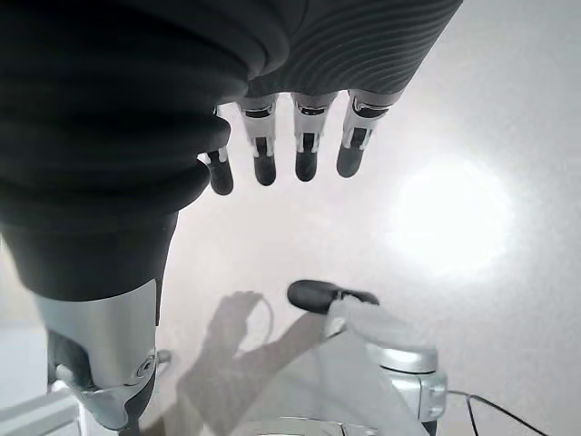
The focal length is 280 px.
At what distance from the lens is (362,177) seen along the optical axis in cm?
51.4

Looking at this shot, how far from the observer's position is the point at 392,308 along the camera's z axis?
18.44 inches
